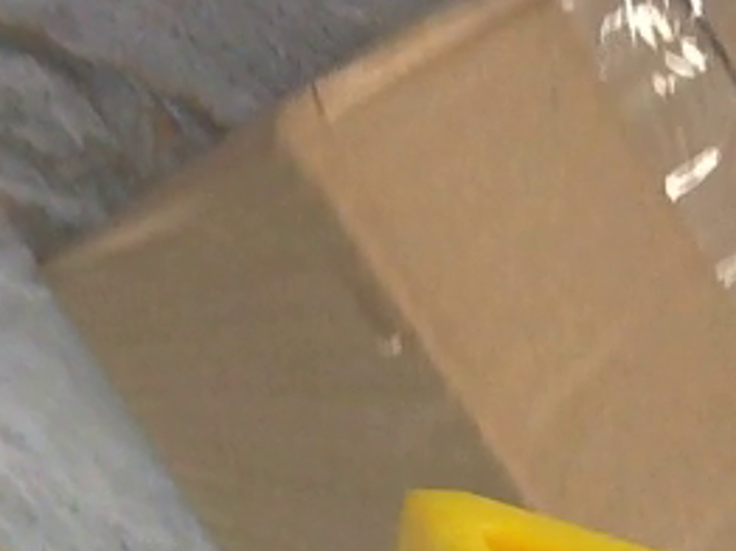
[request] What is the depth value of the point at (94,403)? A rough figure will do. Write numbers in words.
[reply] twenty-nine centimetres
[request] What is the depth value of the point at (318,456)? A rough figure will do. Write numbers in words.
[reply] twenty-one centimetres
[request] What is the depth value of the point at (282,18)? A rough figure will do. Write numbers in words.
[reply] thirty-two centimetres
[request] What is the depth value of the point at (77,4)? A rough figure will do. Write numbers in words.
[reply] thirty centimetres
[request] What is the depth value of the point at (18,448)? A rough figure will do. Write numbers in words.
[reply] twenty-eight centimetres
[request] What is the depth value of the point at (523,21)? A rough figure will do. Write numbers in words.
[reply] sixteen centimetres
